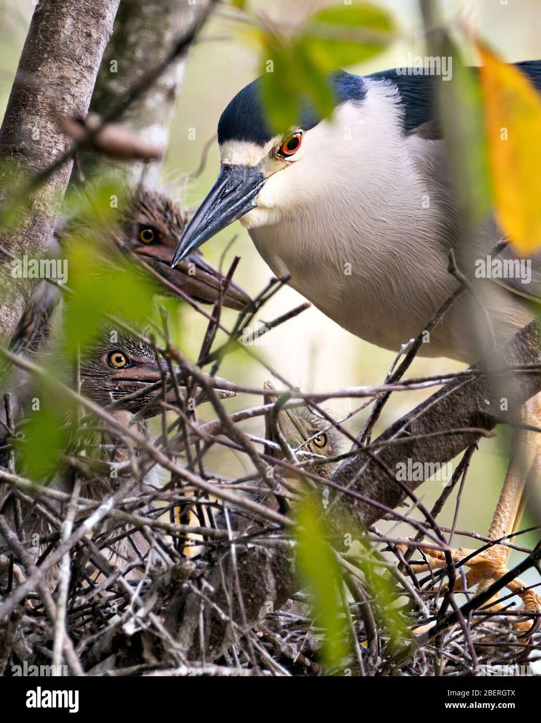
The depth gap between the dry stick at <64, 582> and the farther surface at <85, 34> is 27.1 centimetres.
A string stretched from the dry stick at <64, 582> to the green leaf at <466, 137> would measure 35.0 centimetres.
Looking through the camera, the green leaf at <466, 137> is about 57.0 centimetres away.
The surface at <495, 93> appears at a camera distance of 55.7 centimetres.
